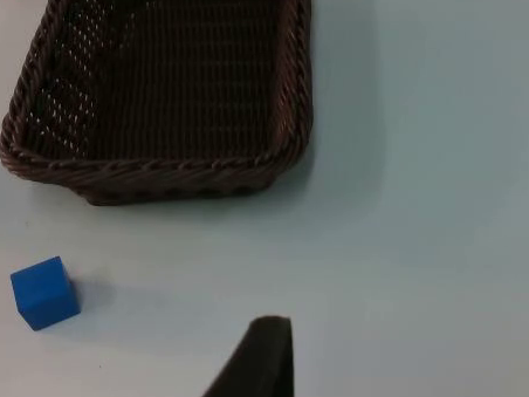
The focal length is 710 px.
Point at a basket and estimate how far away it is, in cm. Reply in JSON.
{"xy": [164, 88], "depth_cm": 55.4}
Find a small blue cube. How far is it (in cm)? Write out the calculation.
Pixel: (41, 286)
Edges: (32, 266), (55, 323)
Size in the image = √((55 - 32)² + (323 - 266)²) = 61 px
Actual size ≈ 3.7 cm
Distance = focal length · actual size / size in the image = 710 · 3.7 / 61 = 43.1 cm
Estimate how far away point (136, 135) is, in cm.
52.3
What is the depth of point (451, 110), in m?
0.54
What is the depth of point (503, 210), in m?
0.47
